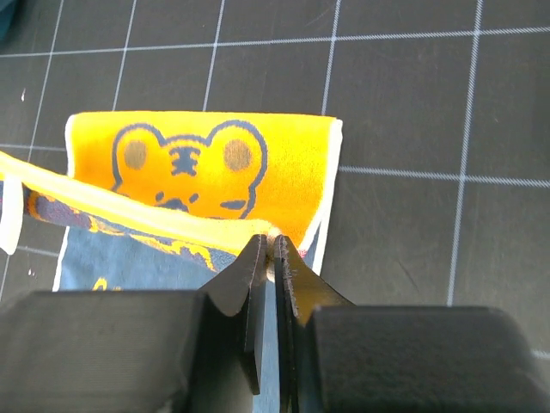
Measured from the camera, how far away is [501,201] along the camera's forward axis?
0.224 meters

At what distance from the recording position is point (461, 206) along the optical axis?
0.758ft

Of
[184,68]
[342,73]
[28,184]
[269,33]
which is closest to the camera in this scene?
[28,184]

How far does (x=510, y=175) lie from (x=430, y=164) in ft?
0.166

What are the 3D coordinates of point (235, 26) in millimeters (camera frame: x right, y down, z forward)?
(-37, -164, 304)

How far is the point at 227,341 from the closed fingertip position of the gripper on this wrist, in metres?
0.100

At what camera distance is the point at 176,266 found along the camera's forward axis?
0.290 metres

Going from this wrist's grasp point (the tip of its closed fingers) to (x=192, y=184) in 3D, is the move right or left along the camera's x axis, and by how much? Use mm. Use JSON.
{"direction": "left", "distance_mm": 68}

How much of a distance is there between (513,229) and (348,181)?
0.113 metres

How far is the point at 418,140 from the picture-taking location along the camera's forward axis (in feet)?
0.803

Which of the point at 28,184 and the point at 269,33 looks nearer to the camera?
the point at 28,184

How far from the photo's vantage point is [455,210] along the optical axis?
232 millimetres

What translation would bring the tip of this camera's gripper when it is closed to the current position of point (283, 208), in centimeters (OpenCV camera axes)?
(0.8, -1.6, 10.7)

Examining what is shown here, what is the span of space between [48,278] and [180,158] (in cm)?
18.9

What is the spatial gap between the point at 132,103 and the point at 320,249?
23.2cm

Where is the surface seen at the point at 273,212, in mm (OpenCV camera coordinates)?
(-2, 5, 258)

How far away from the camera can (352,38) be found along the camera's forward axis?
26.9cm

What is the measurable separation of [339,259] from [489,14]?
0.208 meters

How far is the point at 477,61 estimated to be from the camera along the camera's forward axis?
0.785 ft

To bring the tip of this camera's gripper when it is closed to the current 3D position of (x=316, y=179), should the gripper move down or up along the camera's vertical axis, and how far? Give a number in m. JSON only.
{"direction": "up", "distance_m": 0.038}

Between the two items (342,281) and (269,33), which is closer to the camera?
(342,281)

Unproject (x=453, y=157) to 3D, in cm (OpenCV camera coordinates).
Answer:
(12.5, -3.4, 23.6)

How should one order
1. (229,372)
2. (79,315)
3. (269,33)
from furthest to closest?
(269,33) > (229,372) > (79,315)

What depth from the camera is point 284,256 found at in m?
0.124

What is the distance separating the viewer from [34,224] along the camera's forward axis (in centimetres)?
34.8

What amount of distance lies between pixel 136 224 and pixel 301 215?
0.382 ft

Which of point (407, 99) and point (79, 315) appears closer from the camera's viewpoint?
point (79, 315)
